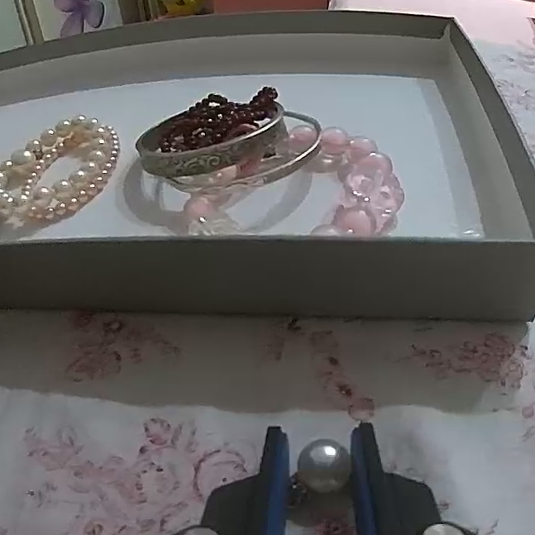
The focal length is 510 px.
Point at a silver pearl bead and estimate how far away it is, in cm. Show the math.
Pixel: (323, 462)
Endpoints: (323, 439), (323, 494)
Apparent span = 494 − 439 = 55 px
True span ≈ 1.4 cm
Distance from the camera = focal length × true span / apparent span = 510 × 1.4 / 55 = 13.0 cm
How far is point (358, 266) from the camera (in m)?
0.137
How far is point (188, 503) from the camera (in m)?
0.121
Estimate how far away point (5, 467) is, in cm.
12.5
